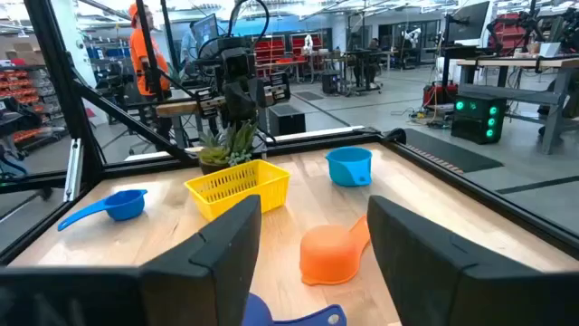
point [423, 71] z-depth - 17 ft
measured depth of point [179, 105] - 6 ft
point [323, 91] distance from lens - 17 ft
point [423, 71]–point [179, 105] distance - 15 ft
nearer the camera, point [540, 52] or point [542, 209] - point [542, 209]
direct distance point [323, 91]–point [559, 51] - 11 ft
